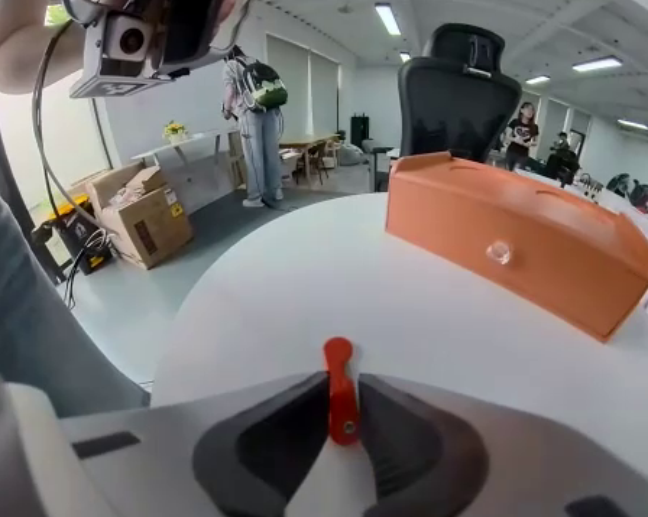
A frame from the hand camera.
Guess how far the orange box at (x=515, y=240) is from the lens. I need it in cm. 12.5
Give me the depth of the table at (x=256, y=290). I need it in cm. 17.7
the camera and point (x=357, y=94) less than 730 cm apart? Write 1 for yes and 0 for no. 1
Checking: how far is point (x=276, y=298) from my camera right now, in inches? 6.6
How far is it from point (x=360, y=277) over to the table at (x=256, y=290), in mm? 87
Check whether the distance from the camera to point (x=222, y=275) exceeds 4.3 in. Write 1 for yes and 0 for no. 1
